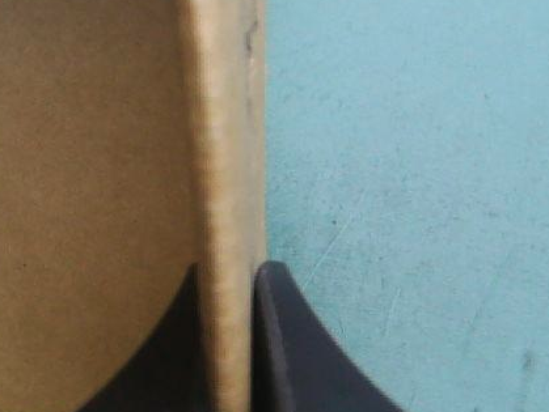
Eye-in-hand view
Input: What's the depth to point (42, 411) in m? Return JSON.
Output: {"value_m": 0.200}
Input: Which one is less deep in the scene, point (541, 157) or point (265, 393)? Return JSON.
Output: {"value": "point (265, 393)"}
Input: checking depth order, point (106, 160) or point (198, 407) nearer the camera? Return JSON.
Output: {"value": "point (198, 407)"}
